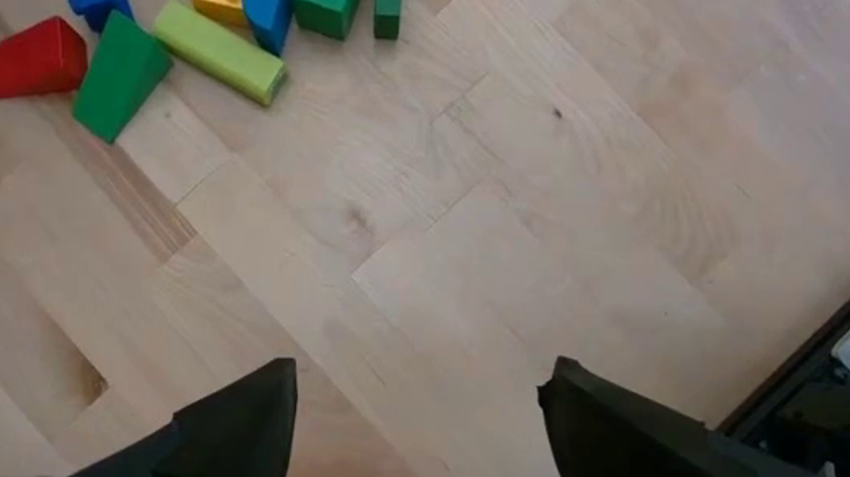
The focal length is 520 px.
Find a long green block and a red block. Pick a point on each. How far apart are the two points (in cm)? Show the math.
Long green block: at (192, 36), depth ≈ 28.6 cm
Red block: at (37, 61), depth ≈ 28.2 cm
Gap across the image ≈ 8.6 cm
Depth gap = 28.6 - 28.2 = 0.4 cm
Distance = √(gap across the image² + depth gap²) = √(8.6² + 0.4²) = 8.6 cm
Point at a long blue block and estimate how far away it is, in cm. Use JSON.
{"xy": [271, 18], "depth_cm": 27.5}
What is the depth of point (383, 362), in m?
0.29
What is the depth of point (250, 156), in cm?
29.8
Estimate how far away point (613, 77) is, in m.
0.30
